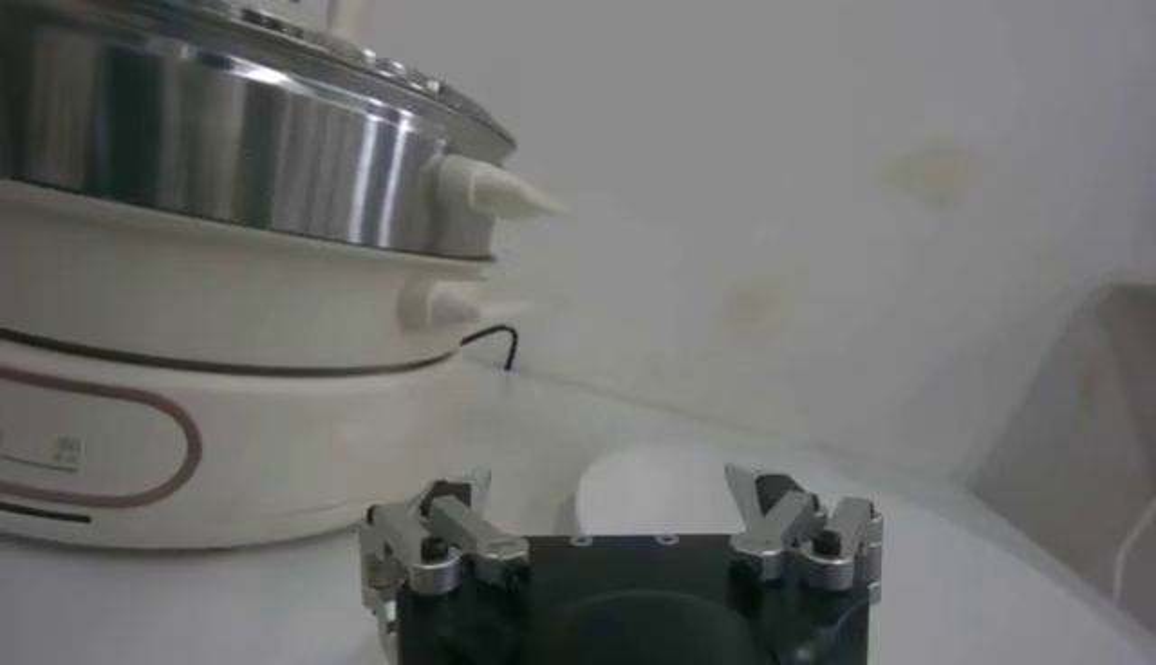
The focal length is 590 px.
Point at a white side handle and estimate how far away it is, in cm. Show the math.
Location: (475, 183)
Edges: (492, 215), (506, 172)
Size in the image = √((506 - 492)² + (215 - 172)²) = 45 px
True size ≈ 2.2 cm
Depth = focal length · true size / size in the image = 590 · 2.2 / 45 = 28.8 cm
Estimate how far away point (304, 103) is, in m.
0.228
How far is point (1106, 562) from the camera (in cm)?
48.2
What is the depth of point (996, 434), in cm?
64.1
